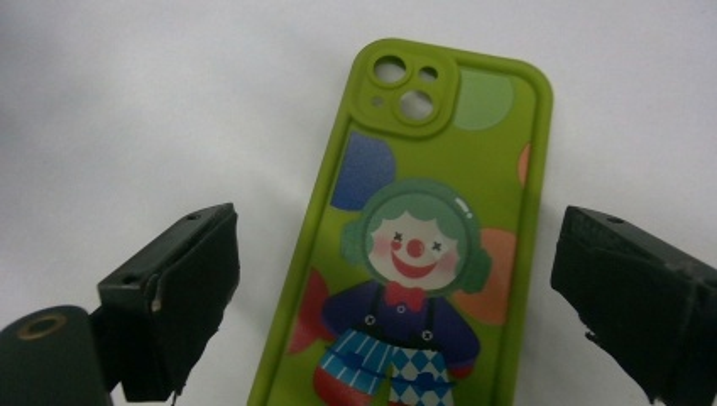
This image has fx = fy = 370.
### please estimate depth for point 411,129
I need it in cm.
13.1 cm

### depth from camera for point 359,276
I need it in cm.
11.9 cm

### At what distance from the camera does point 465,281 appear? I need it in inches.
4.6 in

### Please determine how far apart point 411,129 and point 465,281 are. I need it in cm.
5.5 cm

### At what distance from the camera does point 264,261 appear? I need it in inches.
5.3 in

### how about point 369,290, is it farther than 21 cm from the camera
no

